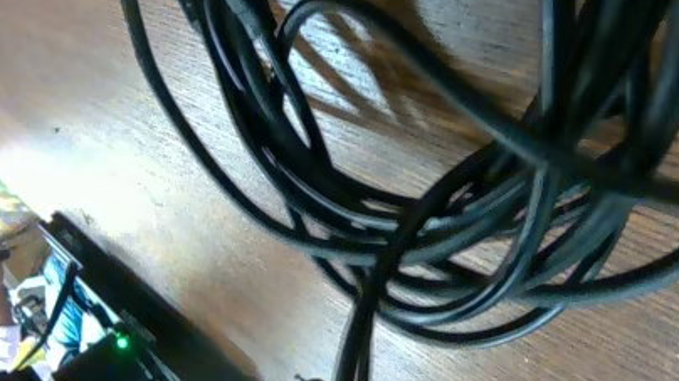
Let me know the depth of the spot at column 486, row 140. I need it in cm.
11.5

Tell me the distance from the viewpoint to the spot at column 49, row 232. I need it in cm.
51.9

distance from the spot at column 609, row 118 to the spot at column 447, row 42 (cm)?
3.4

How much farther than the spot at column 609, row 118 is the spot at column 585, row 329 from the camera (cm)?
3.0

Who's farther from the camera here, the spot at column 447, row 42 or the spot at column 409, row 163?
spot at column 409, row 163

